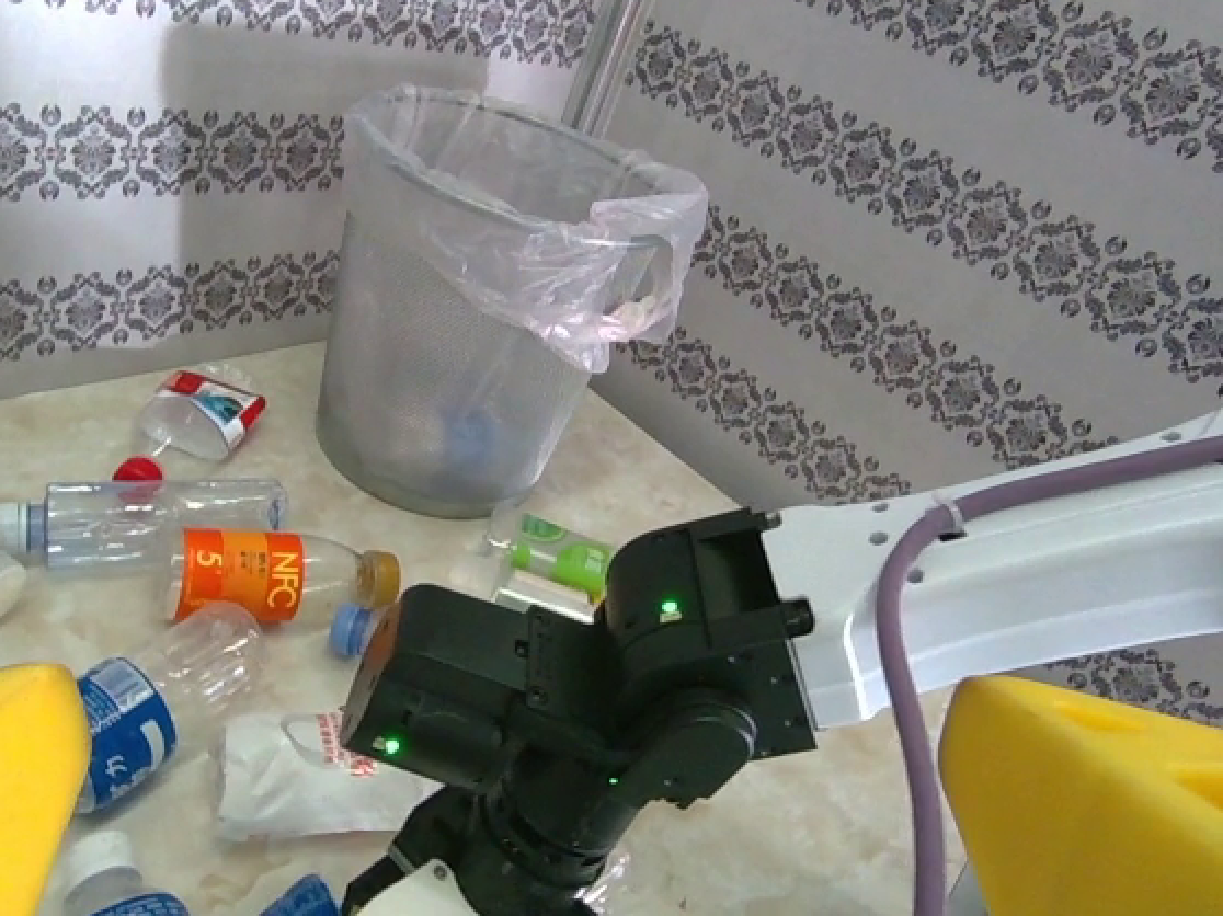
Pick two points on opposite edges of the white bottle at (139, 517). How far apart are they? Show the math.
True size ≈ 5.8 cm
Opposite edges: (138, 483), (141, 571)
Size in the image = √((141 - 138)² + (571 - 483)²) = 88 px
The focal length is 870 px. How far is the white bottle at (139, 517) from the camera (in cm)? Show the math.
Distance from the camera = focal length · true size / size in the image = 870 · 5.8 / 88 = 57.3 cm
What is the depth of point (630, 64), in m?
0.912
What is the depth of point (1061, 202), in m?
0.671
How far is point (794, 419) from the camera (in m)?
0.867
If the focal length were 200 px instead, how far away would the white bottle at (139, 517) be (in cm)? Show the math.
Distance from the camera = focal length · true size / size in the image = 200 · 5.8 / 88 = 13.2 cm
